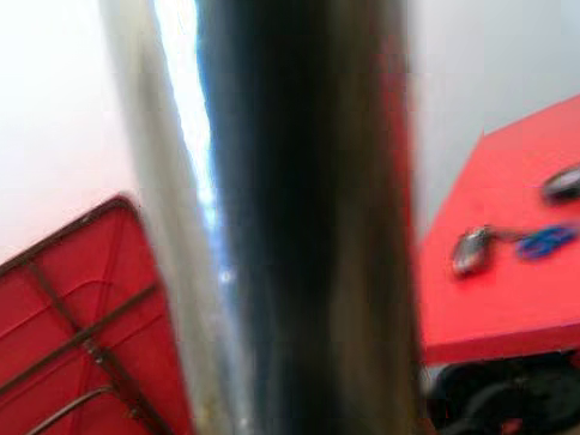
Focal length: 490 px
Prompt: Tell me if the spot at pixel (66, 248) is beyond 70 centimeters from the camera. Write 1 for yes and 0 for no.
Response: 1

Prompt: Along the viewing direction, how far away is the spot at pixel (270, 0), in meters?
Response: ~0.117 meters

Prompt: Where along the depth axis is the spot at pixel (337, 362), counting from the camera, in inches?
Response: ~2.9 inches

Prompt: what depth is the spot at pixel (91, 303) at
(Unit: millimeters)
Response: ~1074 millimeters

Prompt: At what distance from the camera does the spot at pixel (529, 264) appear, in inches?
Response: ~21.4 inches

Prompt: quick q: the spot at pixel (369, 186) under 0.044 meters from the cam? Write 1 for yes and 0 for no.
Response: 0

